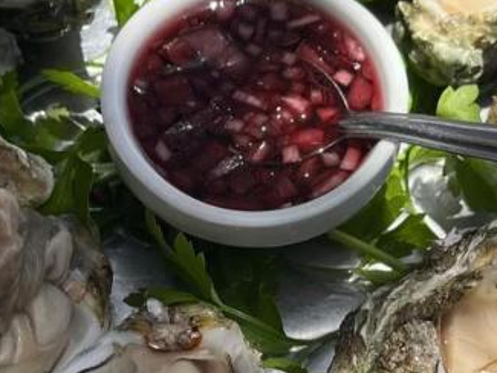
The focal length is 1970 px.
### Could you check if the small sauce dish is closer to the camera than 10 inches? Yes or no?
no

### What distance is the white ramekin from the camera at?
13.9 inches

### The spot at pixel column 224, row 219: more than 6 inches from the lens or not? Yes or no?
yes

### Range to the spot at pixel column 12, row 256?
13.6 inches

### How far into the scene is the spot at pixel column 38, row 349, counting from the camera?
13.9 inches

